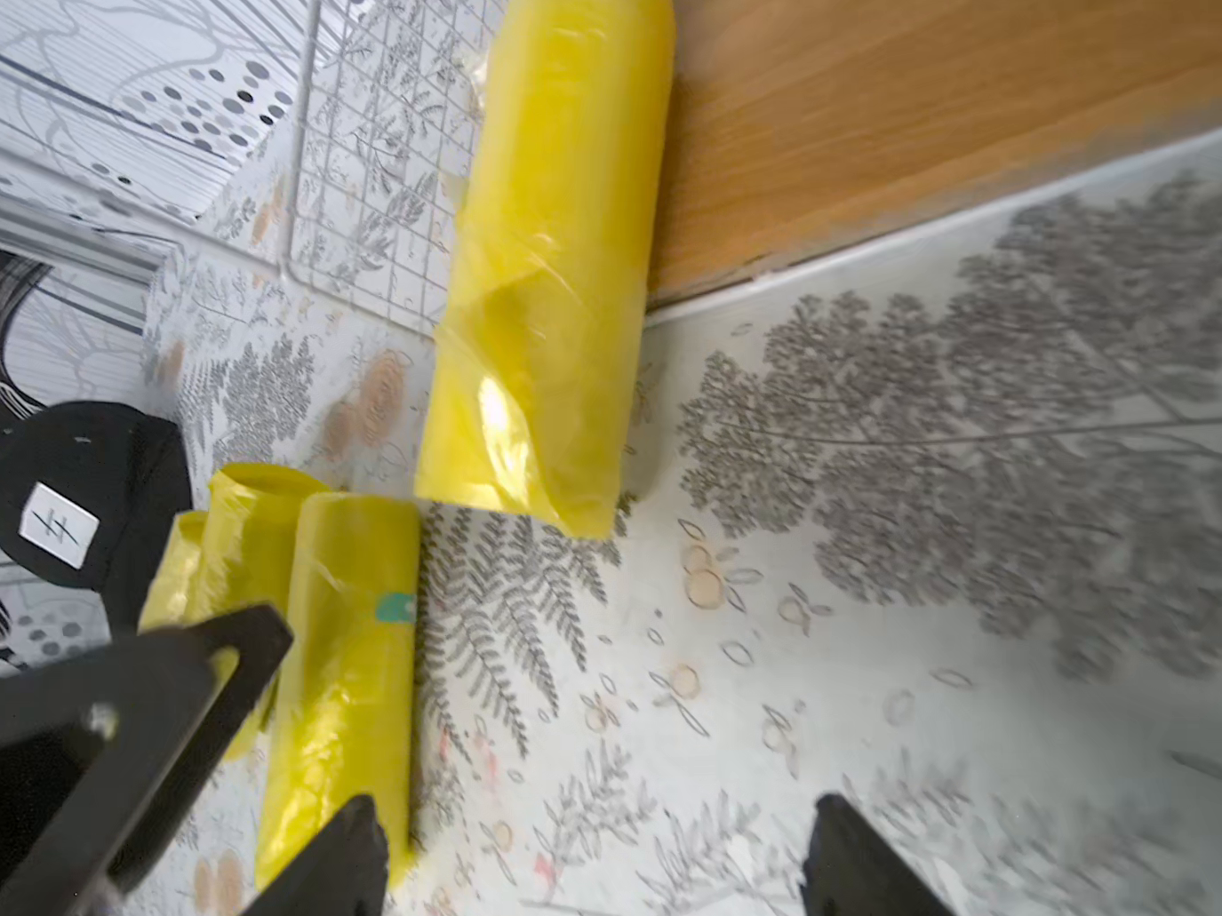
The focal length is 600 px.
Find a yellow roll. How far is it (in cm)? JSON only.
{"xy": [540, 329], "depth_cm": 14.3}
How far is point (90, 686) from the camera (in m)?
0.104
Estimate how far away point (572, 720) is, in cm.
18.6
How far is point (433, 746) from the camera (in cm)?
22.8
